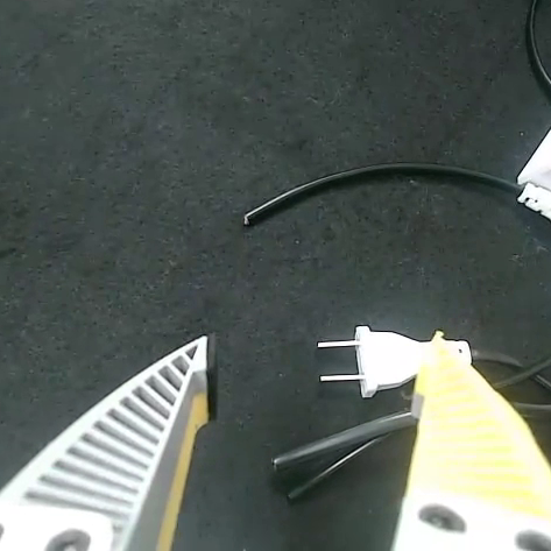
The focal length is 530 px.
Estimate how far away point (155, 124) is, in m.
0.232
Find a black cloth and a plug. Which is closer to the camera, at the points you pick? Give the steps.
Black cloth: at (80, 143), depth ≈ 22.4 cm
Plug: at (388, 358), depth ≈ 18.5 cm
Compare the depths: 18.5 < 22.4
Closer: plug
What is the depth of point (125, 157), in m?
0.223
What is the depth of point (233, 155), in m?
0.230
